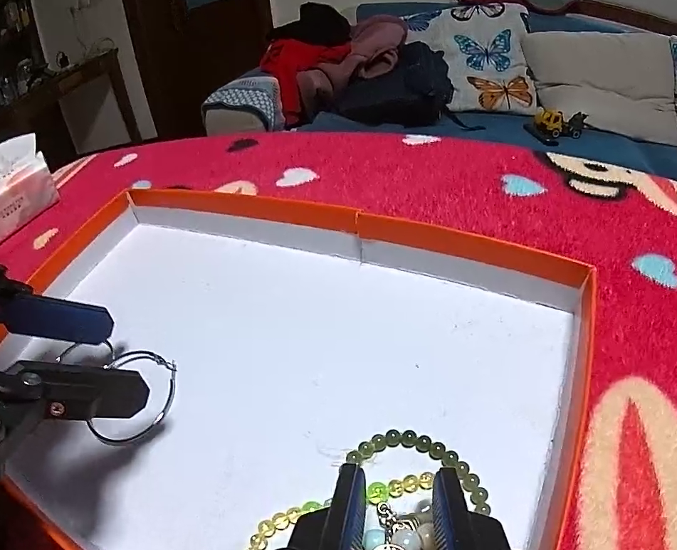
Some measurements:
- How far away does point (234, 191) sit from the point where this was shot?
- 32.9 cm
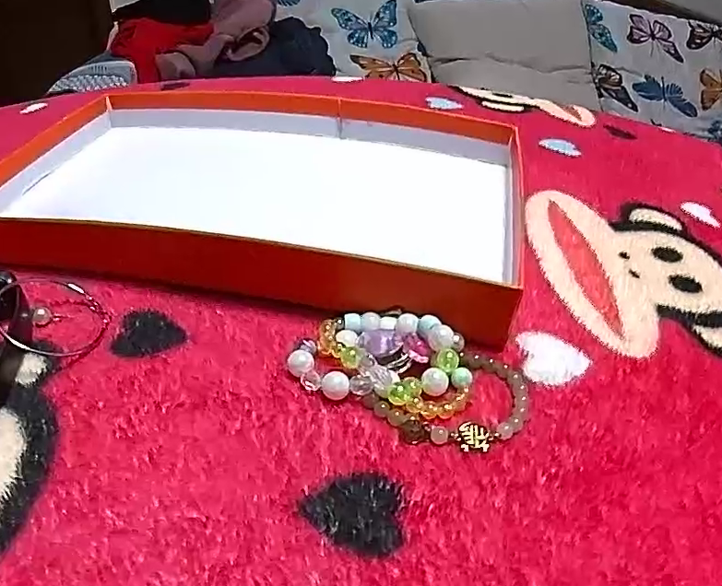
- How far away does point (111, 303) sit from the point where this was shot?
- 23.1 cm
